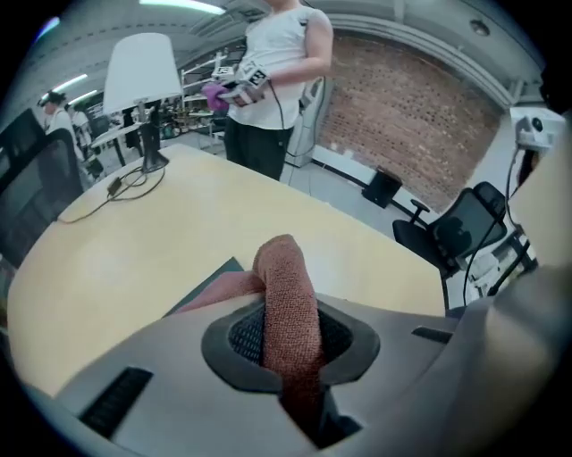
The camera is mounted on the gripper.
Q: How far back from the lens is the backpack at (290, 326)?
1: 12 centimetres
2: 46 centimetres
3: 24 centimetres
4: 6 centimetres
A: 4
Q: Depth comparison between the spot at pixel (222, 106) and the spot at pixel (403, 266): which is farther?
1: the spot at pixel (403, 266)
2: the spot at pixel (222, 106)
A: 2
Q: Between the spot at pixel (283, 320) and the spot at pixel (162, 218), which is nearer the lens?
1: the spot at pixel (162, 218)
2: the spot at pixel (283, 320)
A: 2
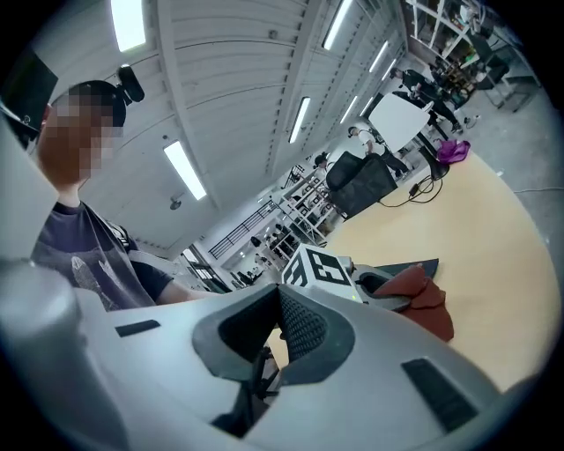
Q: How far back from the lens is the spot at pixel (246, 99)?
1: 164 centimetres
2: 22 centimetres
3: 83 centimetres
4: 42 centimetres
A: 1
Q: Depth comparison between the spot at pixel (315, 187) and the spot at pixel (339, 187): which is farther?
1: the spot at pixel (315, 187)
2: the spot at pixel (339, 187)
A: 1
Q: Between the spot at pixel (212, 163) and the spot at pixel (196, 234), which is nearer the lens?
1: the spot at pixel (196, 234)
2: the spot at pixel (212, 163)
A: 2
